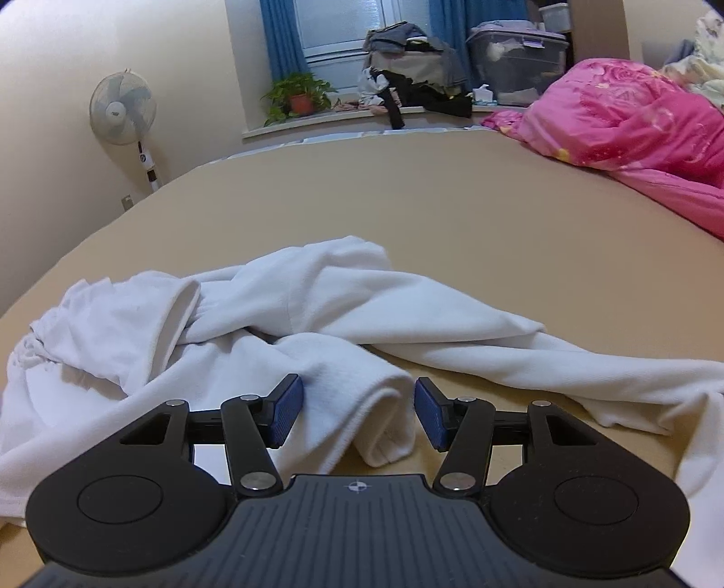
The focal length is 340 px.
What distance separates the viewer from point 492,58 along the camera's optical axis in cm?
138.3

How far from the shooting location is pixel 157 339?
0.594 feet

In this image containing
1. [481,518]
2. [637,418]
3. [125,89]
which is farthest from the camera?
[125,89]

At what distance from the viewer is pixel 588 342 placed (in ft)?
0.518

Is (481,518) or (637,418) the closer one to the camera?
(481,518)

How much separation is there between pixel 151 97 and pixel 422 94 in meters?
1.493

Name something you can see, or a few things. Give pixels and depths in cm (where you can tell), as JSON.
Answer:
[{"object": "standing fan", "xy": [122, 109], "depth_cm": 124.2}, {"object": "pink quilt", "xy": [634, 113]}, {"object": "potted plant", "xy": [299, 95], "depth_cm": 167.0}, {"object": "storage box", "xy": [521, 64], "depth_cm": 135.8}]

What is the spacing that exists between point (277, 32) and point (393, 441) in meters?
2.499

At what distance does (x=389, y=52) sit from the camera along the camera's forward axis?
1419 millimetres

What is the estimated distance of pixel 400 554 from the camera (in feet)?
0.142

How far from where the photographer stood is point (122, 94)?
1171mm

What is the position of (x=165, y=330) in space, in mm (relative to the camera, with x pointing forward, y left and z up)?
(188, 127, -16)

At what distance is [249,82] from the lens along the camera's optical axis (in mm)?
1592

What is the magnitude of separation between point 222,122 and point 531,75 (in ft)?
5.646

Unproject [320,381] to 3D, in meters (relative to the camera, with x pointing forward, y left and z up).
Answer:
(0.137, 0.019, -0.031)

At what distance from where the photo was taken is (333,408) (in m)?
0.127

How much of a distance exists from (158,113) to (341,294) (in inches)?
81.66

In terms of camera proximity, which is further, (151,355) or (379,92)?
(379,92)
